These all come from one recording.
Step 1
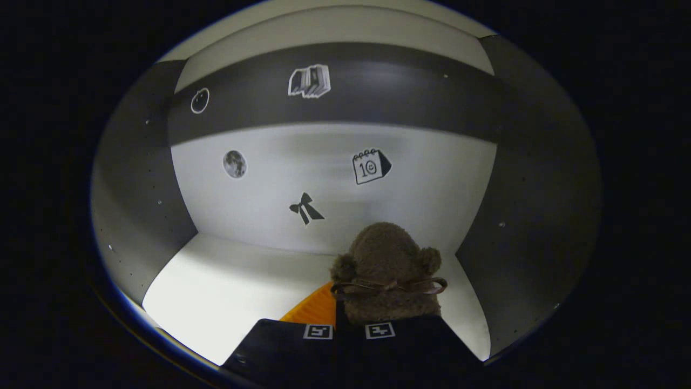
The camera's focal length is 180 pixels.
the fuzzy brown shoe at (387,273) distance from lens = 10.3 cm
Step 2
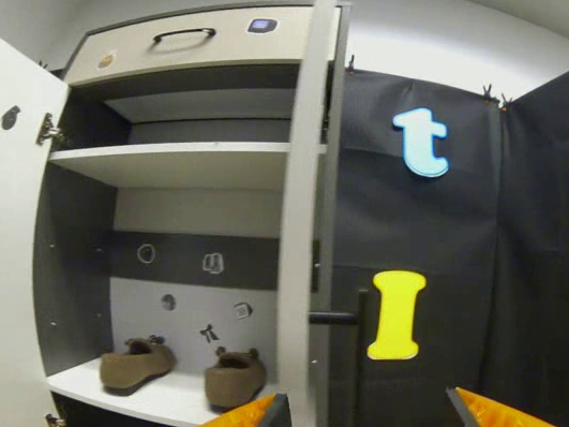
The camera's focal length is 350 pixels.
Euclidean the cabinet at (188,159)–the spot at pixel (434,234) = 75.8 cm
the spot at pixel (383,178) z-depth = 99.9 cm
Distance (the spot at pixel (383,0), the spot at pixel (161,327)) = 175.3 cm
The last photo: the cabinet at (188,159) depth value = 54.5 cm
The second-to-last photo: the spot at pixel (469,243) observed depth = 21.0 cm
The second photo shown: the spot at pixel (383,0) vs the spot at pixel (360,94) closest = The spot at pixel (360,94)
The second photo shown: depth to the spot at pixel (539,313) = 73.1 cm
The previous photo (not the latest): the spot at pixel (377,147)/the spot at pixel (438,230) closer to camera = The spot at pixel (377,147)
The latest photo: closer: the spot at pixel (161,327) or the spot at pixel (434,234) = The spot at pixel (161,327)
